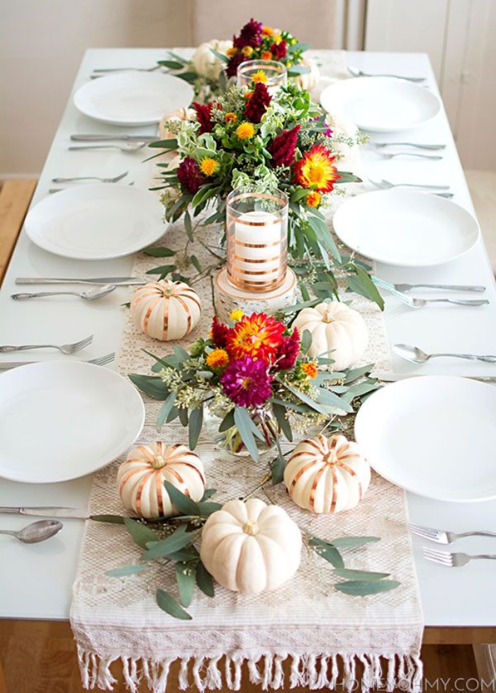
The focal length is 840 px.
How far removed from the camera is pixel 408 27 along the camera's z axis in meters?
2.94

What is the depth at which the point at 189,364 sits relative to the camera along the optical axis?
986mm

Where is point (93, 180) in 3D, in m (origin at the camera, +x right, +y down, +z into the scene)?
(-0.33, -0.35, 1.77)

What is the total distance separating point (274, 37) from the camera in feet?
6.27

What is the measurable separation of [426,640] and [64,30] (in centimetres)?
281

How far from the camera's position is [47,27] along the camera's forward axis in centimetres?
311

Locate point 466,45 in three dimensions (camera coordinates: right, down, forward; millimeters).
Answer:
(770, -1060, 2957)

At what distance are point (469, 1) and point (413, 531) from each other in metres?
2.41

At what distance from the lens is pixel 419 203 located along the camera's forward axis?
164cm

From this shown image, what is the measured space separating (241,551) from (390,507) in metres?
0.23

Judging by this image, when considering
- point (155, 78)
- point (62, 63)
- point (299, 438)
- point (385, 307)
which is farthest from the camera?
point (62, 63)

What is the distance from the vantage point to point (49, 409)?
1.18 meters

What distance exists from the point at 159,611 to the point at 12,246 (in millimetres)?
1490

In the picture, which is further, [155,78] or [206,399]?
[155,78]

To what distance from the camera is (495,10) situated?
288cm

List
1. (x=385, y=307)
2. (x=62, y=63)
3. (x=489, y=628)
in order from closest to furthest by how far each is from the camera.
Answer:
1. (x=489, y=628)
2. (x=385, y=307)
3. (x=62, y=63)

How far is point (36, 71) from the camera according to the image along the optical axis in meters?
3.21

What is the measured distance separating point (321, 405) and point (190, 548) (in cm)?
23

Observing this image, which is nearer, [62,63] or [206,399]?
[206,399]

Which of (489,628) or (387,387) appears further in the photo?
(387,387)

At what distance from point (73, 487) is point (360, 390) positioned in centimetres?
40

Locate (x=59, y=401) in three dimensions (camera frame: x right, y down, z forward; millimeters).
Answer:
(-267, 78, 1186)

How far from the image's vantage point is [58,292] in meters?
1.43
